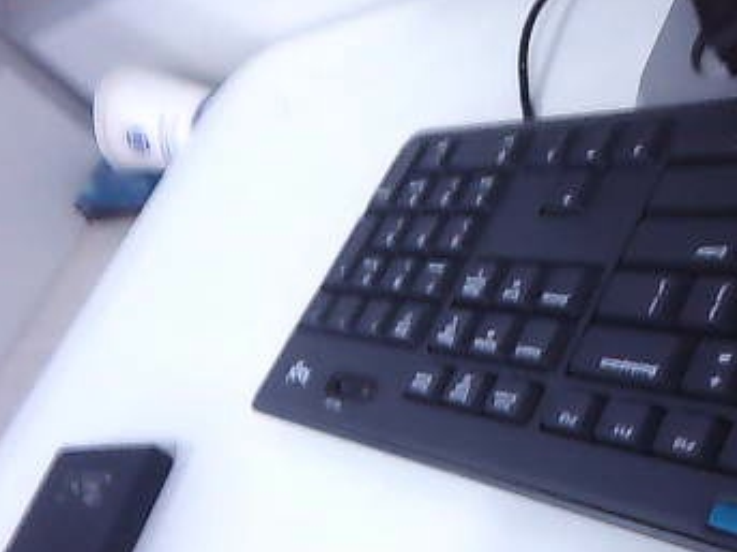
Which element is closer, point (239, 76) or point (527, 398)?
point (527, 398)

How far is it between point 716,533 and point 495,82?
0.268 metres

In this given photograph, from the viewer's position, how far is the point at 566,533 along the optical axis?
0.896 feet

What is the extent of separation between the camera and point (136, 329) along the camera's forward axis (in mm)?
539

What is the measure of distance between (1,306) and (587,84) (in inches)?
21.92

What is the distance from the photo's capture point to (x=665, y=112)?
0.321 meters

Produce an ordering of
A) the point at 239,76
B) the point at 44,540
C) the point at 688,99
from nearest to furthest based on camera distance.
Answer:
the point at 688,99 → the point at 44,540 → the point at 239,76

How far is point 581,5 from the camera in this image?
43.6 centimetres

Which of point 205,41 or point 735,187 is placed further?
point 205,41

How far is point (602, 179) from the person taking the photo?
32.0cm

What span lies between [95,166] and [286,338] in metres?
0.470

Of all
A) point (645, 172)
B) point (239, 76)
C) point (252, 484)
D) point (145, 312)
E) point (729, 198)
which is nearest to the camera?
point (729, 198)

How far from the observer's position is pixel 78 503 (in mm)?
440

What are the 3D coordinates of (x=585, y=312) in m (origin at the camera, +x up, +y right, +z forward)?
(-0.011, 0.065, 0.290)

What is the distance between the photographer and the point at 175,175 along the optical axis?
0.636 meters

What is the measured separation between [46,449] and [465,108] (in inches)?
11.07

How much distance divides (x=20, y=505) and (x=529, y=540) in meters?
0.319

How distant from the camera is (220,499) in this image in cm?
39.6

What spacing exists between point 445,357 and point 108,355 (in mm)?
276

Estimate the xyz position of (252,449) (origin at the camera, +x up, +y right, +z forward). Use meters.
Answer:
(-0.072, -0.048, 0.401)

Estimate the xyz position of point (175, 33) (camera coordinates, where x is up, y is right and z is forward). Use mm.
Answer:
(166, -132, 704)

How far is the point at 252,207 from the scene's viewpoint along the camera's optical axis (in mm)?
535
